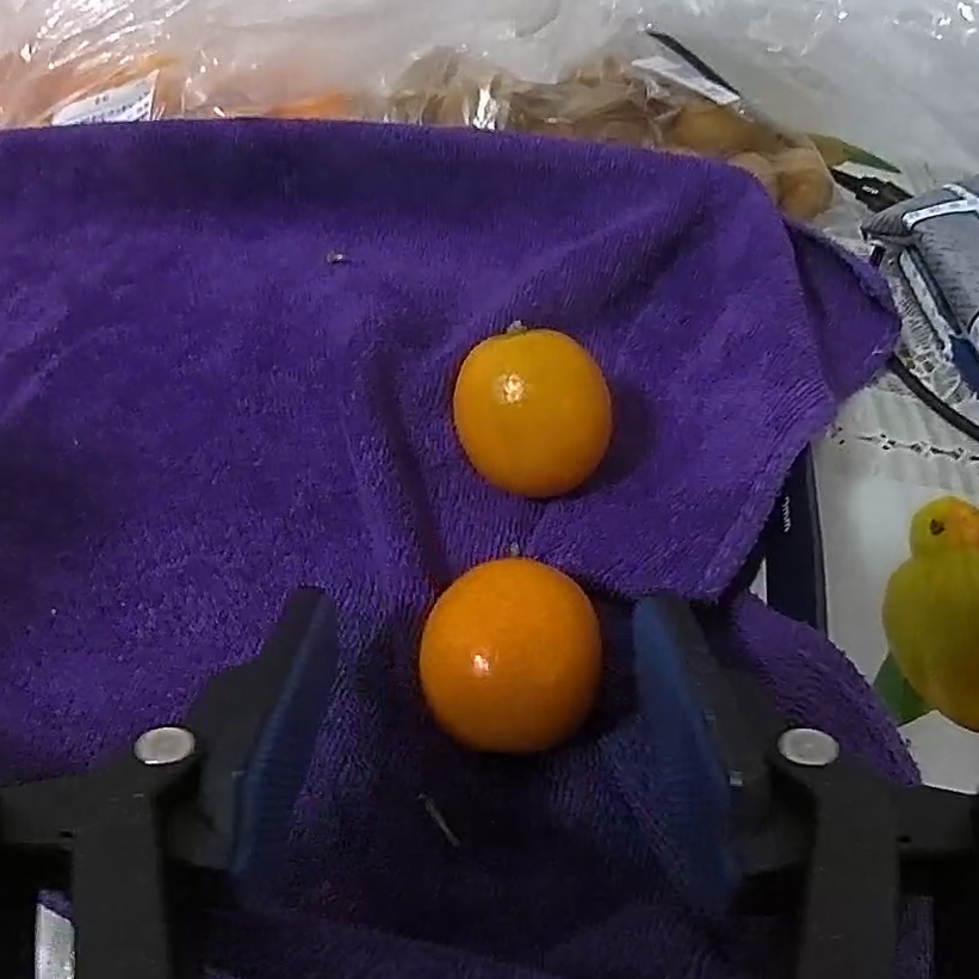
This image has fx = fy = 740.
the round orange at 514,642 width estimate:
29mm
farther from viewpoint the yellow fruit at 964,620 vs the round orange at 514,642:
The yellow fruit
